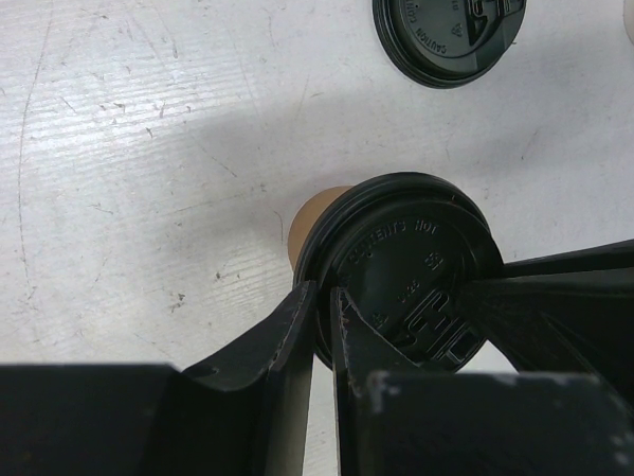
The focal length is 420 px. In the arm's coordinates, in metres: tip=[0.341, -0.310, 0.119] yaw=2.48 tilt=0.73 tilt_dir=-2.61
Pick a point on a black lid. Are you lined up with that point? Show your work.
Black lid: pixel (446, 34)
Spot straight below the gripper: (320, 291)
Error right in the picture: about 0.093 m
Error up in the picture: about 0.115 m
Picture right, in the arm's axes = (cos(yaw), sin(yaw)) = (cos(2.48), sin(2.48)) = (-0.789, 0.614)
Picture up, in the arm's axes = (-sin(yaw), cos(yaw)) = (-0.614, -0.789)
Move = error right * picture right + error up * picture up = 0.093 * (-0.789, 0.614) + 0.115 * (-0.614, -0.789) = (-0.144, -0.034) m
New position = tip + move = (0.341, -0.310) + (-0.144, -0.034) = (0.197, -0.344) m
Length of the move = sqrt((-0.144)^2 + (-0.034)^2) = 0.148 m
Lined up (within 0.02 m)? 0.148 >= 0.02, so no
